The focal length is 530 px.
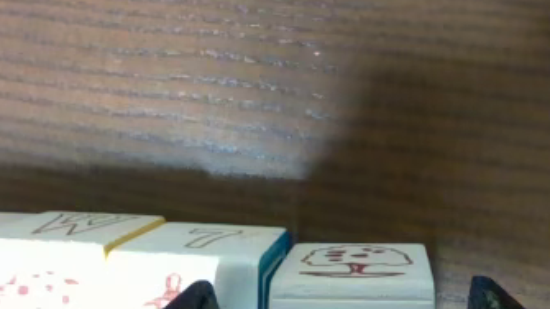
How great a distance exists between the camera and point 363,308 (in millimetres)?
94

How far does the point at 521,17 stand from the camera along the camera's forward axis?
0.374 ft

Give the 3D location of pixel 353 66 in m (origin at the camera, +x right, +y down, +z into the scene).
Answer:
(0.019, -0.021, 0.123)

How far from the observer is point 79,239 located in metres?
0.11

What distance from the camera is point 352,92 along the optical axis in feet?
0.41

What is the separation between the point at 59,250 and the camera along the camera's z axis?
0.11 metres

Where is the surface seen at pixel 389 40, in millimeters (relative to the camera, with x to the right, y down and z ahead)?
(27, -27, 121)

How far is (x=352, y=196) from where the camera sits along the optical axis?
125 millimetres

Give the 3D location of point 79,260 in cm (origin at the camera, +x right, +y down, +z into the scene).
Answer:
(-3.7, 2.0, 10.7)

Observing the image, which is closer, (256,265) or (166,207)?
(256,265)

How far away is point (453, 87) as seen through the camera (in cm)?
11.8

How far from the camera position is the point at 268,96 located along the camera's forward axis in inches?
5.04

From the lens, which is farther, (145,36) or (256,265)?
(145,36)

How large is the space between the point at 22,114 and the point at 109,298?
0.201 feet

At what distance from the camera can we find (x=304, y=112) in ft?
0.41

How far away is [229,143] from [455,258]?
0.06 metres

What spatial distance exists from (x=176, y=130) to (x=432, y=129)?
2.43 inches

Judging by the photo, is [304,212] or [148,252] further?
[304,212]

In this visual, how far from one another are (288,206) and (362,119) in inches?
1.07

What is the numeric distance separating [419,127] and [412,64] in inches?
0.57

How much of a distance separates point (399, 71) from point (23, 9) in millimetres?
95
